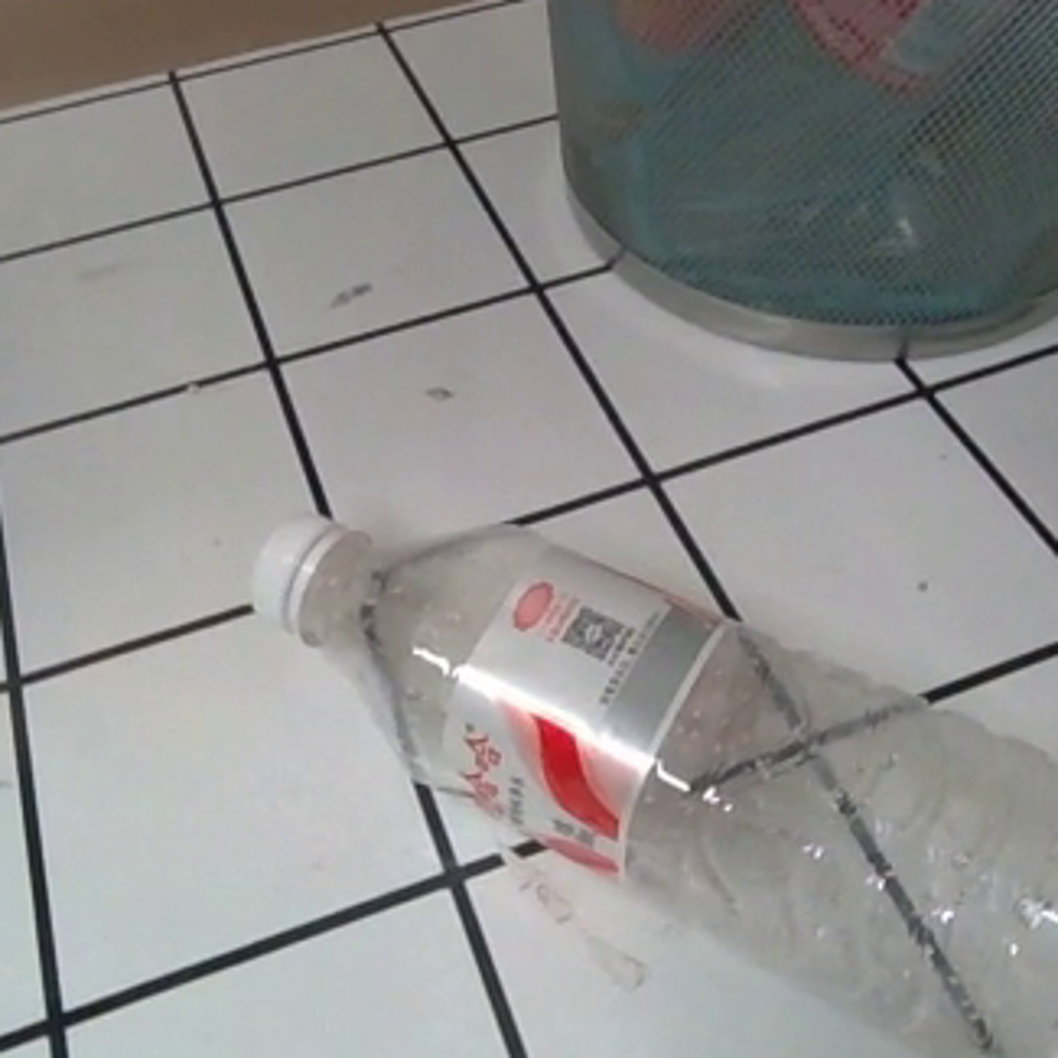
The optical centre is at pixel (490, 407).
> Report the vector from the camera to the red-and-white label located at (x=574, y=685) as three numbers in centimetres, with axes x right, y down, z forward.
(1.9, 6.2, 28.7)
